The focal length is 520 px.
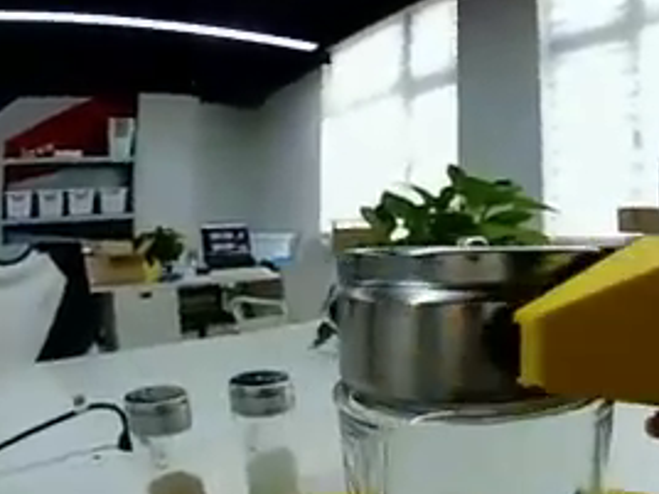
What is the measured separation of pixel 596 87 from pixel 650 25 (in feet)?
1.43

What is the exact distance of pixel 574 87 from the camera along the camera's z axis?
2381 mm

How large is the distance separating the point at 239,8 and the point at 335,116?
4.141ft

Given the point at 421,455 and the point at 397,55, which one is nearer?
the point at 421,455

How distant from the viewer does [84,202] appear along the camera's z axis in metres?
4.55

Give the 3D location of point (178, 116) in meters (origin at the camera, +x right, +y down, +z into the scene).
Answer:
(-1.637, -1.328, 5.157)

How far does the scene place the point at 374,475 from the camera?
0.252 ft

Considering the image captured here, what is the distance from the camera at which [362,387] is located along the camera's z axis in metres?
0.08

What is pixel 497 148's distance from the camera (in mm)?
2776

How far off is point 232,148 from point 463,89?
10.121 feet

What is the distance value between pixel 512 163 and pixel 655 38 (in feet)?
3.44

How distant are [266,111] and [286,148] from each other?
67.6 cm

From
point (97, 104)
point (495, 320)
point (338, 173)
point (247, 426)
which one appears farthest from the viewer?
point (97, 104)

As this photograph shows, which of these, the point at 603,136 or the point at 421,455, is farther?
the point at 603,136

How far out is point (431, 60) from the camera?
130.91 inches

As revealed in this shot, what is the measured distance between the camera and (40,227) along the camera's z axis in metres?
4.31

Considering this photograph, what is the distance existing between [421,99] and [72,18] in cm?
258.8

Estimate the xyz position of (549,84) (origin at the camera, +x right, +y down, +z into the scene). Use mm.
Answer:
(1136, -894, 2501)

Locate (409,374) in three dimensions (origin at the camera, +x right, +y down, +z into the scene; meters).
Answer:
(0.011, 0.018, 0.069)

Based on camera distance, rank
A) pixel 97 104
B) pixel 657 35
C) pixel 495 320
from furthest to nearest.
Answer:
pixel 97 104
pixel 657 35
pixel 495 320

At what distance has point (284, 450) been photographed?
1.307 ft

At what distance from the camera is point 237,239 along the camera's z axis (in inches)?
137.27

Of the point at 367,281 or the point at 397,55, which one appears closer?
the point at 367,281
